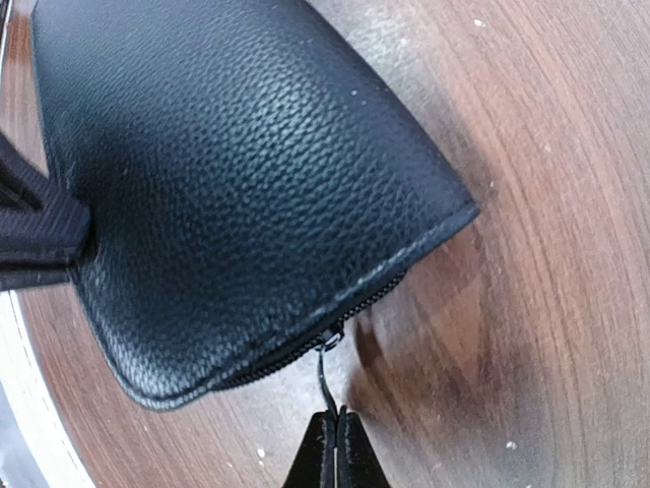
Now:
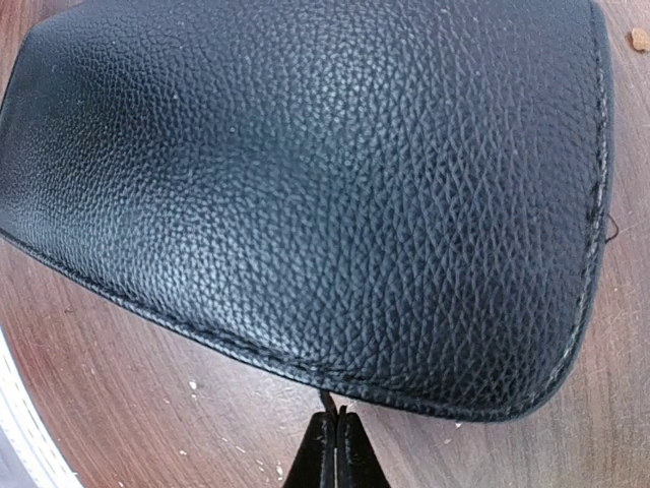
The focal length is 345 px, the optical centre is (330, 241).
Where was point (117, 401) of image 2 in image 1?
[172, 458]
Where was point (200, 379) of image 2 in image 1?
[270, 448]
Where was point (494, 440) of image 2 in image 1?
out of view
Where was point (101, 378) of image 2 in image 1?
[154, 436]
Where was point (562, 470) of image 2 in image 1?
out of view
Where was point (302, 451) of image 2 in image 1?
on the gripper
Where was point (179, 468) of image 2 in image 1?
out of view
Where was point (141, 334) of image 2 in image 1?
[204, 402]
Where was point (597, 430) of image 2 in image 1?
out of view
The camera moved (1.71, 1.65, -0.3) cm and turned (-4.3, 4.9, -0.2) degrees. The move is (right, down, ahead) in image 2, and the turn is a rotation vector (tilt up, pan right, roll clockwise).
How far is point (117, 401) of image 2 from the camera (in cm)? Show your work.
In image 1: (172, 458)
Lens distortion: too large to triangulate
Estimated depth ≈ 13.7 cm
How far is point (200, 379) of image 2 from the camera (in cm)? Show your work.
In image 1: (270, 448)
Lens distortion: too large to triangulate
Estimated depth ≈ 12.0 cm
